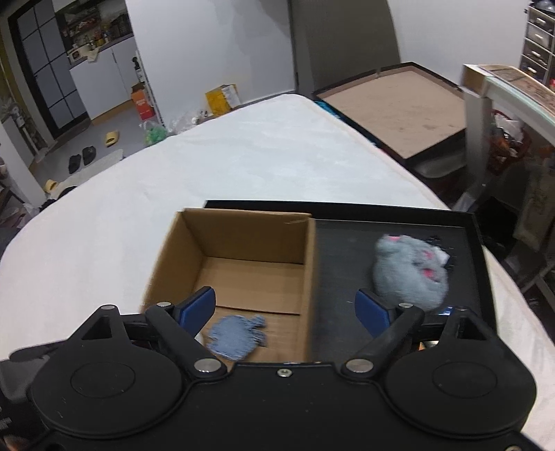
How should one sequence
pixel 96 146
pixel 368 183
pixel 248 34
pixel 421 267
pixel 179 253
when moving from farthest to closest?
pixel 96 146, pixel 248 34, pixel 368 183, pixel 179 253, pixel 421 267

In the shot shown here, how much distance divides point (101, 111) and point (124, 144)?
3.296 feet

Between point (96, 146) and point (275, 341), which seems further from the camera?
point (96, 146)

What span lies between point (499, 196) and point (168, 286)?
3.060 feet

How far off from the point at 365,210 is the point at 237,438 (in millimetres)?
348

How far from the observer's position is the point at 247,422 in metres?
0.04

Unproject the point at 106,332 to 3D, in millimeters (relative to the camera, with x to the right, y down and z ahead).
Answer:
(-65, 38, 72)

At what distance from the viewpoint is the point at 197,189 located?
1.548 feet

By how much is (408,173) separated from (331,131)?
0.20 metres

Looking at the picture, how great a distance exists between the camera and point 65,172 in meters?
1.55

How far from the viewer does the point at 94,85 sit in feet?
5.75

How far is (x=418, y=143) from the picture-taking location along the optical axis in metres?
0.50

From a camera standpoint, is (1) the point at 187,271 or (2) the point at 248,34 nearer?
(1) the point at 187,271

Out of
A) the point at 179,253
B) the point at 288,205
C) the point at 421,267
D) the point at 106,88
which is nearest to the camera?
the point at 421,267

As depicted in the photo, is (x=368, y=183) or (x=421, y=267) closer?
(x=421, y=267)

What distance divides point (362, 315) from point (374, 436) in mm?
82

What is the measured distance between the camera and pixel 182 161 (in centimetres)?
54.0

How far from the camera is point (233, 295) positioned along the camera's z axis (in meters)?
0.31

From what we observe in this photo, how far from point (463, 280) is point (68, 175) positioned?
238.3cm

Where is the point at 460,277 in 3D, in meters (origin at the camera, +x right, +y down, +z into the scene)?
(0.248, 0.069, 0.298)

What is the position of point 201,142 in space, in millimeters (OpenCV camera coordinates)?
(-201, -207, 579)

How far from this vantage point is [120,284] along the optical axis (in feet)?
1.16

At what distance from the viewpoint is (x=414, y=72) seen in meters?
0.67
